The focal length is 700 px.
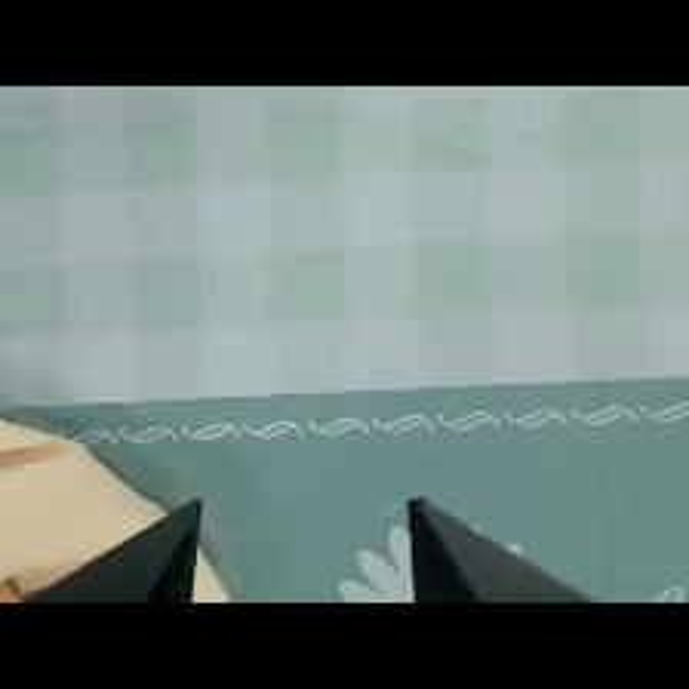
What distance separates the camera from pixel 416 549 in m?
0.185

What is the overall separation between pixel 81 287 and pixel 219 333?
3.44 inches

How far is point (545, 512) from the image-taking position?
397 mm

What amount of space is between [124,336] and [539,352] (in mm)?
240

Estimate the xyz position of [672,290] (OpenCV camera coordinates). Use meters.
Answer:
(0.209, -0.052, 0.397)

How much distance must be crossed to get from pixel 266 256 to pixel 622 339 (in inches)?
8.19

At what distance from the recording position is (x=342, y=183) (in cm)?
41.3

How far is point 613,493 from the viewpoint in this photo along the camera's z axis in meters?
0.395

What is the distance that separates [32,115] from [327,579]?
1.065 feet

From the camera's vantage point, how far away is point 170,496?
0.410 meters

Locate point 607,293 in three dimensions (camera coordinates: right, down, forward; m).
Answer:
(0.174, -0.050, 0.399)

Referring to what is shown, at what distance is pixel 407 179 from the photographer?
1.344ft

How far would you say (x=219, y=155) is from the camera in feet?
1.369

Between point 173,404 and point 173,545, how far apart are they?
25.6 centimetres

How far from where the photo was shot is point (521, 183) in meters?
0.405

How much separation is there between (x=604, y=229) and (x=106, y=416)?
1.005 ft

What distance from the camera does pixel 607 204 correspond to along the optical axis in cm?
40.1

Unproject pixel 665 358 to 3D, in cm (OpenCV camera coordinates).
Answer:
(20.5, -1.4, 39.5)
